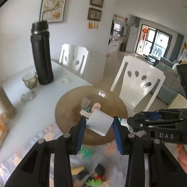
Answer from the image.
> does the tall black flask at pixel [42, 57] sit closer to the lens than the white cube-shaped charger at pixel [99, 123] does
No.
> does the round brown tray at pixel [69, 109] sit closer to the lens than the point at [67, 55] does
Yes.
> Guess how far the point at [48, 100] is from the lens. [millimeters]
414mm.
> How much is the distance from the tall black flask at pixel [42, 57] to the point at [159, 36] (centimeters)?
587.4cm.
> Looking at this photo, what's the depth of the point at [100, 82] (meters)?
1.947m.
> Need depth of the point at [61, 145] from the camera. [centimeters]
6.3cm.
